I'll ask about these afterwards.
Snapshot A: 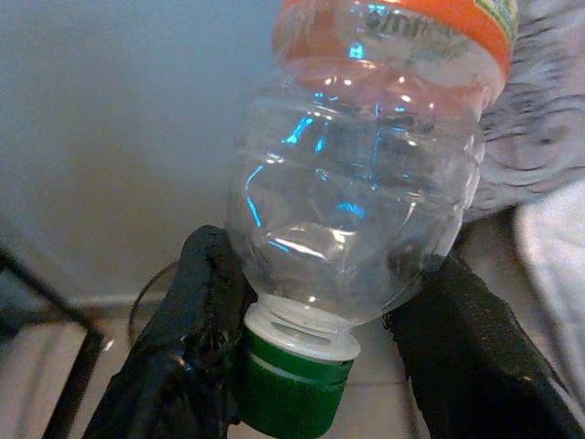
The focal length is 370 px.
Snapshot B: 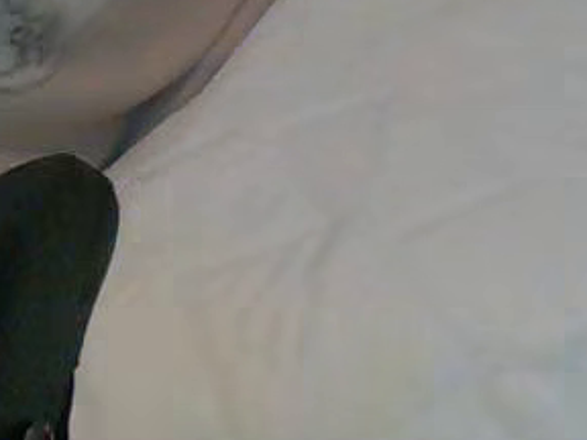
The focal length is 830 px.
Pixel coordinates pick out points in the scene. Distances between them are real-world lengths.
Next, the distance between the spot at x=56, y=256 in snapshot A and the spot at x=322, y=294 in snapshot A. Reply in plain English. The estimated distance from the spot at x=322, y=294 in snapshot A to the spot at x=56, y=256 in snapshot A is 932 mm.
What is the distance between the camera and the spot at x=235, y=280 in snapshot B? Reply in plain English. The depth of the spot at x=235, y=280 in snapshot B is 437 mm.
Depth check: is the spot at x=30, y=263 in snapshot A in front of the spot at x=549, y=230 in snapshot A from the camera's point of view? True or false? False.
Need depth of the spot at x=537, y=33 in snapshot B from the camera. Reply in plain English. Measured from the camera, the spot at x=537, y=33 in snapshot B is 583 mm away.
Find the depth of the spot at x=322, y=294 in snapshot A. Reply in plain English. Measured from the camera, the spot at x=322, y=294 in snapshot A is 72 mm away.
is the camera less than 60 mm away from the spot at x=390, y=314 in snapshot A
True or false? False.
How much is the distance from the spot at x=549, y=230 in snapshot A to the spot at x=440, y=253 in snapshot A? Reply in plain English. Measured point to point, the spot at x=549, y=230 in snapshot A and the spot at x=440, y=253 in snapshot A are 252 mm apart.
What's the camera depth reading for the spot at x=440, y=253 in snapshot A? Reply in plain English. Along the camera's viewing axis, the spot at x=440, y=253 in snapshot A is 75 mm out.
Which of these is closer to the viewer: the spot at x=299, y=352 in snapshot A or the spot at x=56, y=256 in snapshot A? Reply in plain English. Between the spot at x=299, y=352 in snapshot A and the spot at x=56, y=256 in snapshot A, the one closer to the camera is the spot at x=299, y=352 in snapshot A.
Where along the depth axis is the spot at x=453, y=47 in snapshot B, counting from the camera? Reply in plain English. The picture puts the spot at x=453, y=47 in snapshot B at a depth of 588 mm.
